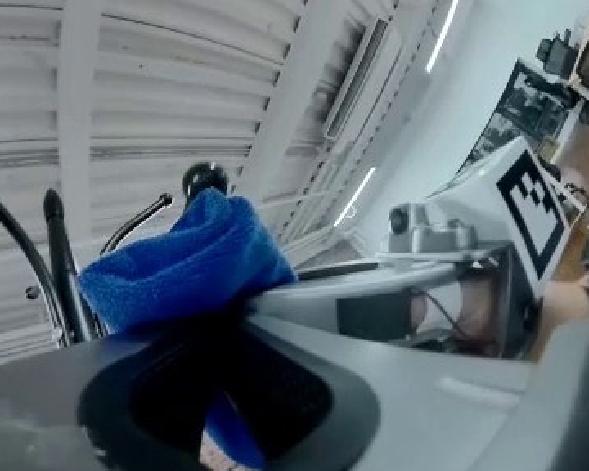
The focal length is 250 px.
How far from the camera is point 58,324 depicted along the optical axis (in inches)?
5.87

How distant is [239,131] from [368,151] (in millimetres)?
3571

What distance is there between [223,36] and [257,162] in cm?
129.6

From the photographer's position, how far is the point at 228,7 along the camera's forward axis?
1.193 metres

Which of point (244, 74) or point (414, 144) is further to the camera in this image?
point (414, 144)

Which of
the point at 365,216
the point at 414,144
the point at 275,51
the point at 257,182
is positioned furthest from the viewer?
the point at 365,216

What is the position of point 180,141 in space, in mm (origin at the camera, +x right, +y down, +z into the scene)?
(-857, -727, 1667)

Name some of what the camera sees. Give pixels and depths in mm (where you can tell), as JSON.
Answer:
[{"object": "pole", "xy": [59, 264], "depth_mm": 182}, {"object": "blue cloth", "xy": [170, 264]}]

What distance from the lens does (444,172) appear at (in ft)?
14.816

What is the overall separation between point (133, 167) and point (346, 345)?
6.293 feet

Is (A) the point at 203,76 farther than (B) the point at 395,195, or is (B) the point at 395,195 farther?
(B) the point at 395,195

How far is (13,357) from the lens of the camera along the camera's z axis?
1322 millimetres

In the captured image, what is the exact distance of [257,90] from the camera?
1.913 m

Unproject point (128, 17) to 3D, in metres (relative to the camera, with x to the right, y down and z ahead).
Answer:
(-0.824, -1.188, 0.798)

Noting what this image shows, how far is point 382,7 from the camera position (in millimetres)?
2704

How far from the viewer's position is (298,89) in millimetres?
2044

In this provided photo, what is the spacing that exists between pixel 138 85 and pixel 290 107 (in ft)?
4.582

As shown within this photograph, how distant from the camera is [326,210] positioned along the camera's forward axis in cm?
511.4
